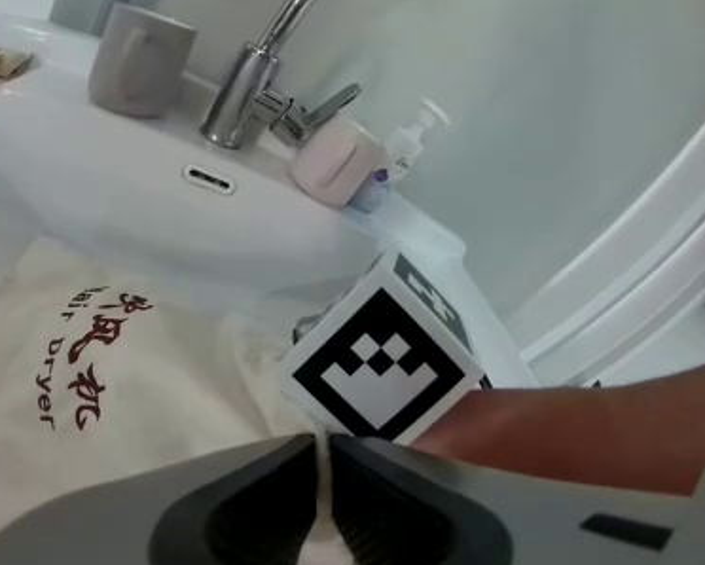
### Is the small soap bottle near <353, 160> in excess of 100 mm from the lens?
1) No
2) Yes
2) Yes

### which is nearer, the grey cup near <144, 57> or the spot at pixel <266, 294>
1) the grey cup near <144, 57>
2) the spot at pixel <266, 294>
1) the grey cup near <144, 57>

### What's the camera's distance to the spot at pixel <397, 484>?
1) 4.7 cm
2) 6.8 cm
2) 6.8 cm

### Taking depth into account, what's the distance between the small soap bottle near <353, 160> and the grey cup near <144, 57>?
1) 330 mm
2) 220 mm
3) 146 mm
2) 220 mm

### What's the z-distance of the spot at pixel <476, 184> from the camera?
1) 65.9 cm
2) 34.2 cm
1) 65.9 cm

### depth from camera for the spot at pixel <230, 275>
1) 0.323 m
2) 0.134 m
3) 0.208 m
1) 0.323 m

